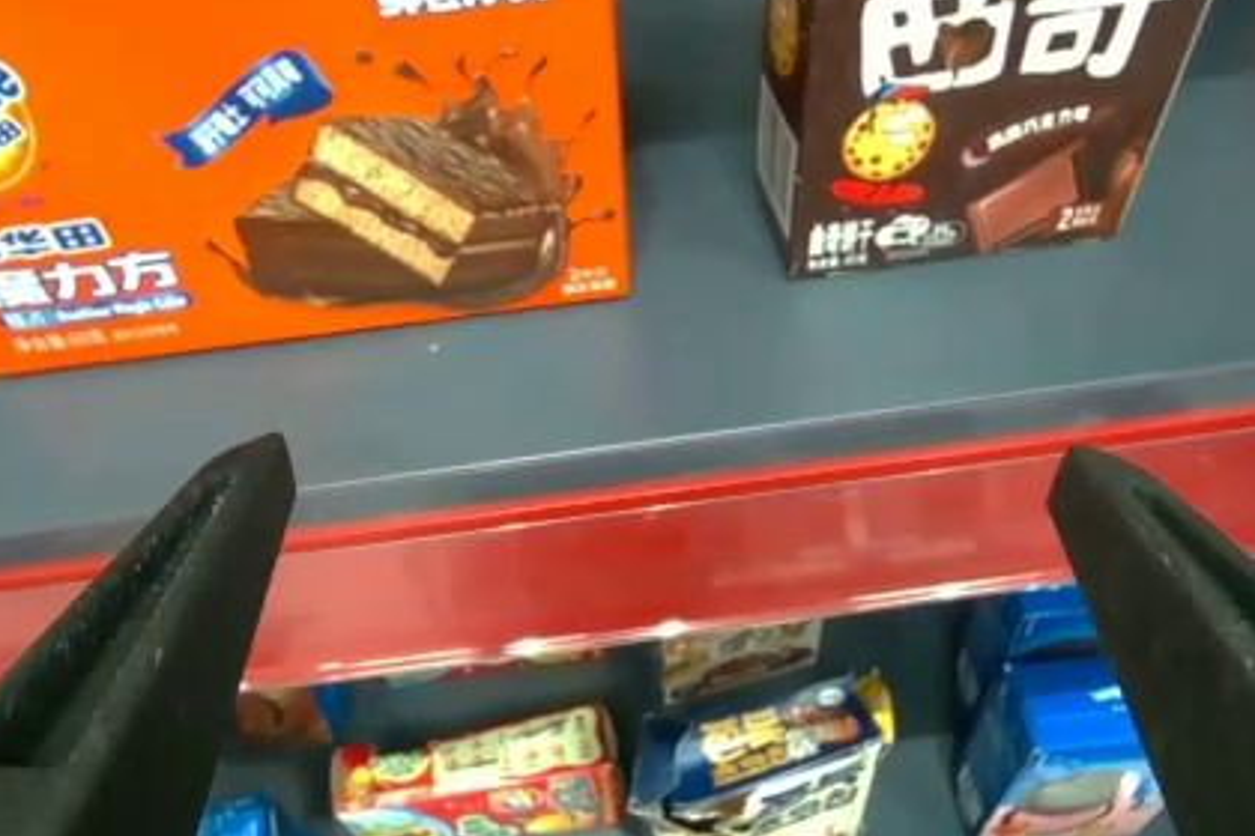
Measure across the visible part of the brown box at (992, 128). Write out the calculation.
True span ≈ 9.6 cm
Edges: (760, 128), (1157, 128)
Span in pixels = 1157 − 760 = 397 px
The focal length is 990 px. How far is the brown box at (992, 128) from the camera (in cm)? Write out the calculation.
Distance from the camera = focal length × true span ÷ span in pixels = 990 × 9.6 ÷ 397 = 23.9 cm
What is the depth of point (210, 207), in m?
0.222
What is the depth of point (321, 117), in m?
0.209
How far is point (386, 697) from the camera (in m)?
0.594
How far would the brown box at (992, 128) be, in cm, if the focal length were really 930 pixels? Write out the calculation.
Distance from the camera = focal length × true span ÷ span in pixels = 930 × 9.6 ÷ 397 = 22.5 cm
